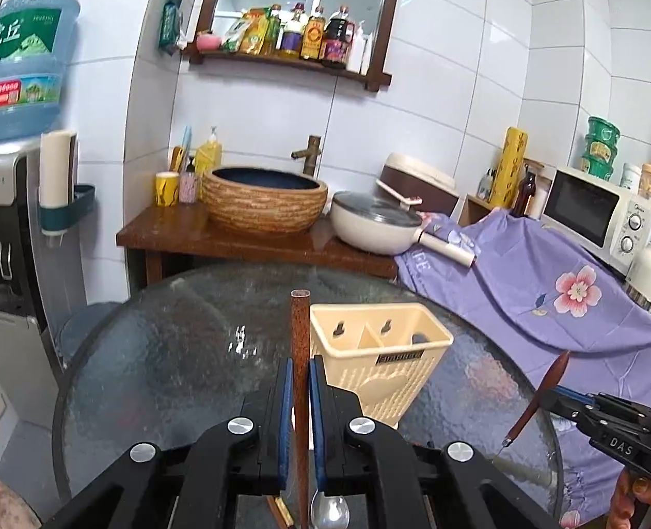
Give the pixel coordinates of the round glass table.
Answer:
(158,349)

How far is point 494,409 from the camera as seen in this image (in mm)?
427

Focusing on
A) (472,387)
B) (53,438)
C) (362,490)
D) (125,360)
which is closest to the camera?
(362,490)

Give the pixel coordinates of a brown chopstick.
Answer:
[299, 349]

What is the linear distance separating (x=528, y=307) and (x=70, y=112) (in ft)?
4.67

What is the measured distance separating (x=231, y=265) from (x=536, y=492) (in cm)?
72.0

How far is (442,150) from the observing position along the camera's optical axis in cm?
123.2

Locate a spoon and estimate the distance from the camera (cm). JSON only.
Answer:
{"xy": [332, 514], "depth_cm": 22.9}

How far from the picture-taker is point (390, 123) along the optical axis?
1156mm

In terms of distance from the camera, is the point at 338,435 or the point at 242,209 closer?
the point at 338,435

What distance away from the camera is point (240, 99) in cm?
102.6

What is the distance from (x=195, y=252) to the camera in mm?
772

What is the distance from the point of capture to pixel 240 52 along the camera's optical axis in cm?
87.8

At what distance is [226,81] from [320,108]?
36.5cm

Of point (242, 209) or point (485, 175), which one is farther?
point (485, 175)

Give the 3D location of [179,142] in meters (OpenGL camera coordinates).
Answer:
(-0.541, 0.471, -1.048)

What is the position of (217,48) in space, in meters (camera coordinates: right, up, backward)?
(-0.354, 0.753, -0.861)

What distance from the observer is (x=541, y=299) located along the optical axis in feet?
2.63

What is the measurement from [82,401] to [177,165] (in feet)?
3.10

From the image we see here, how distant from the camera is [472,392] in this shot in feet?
1.50
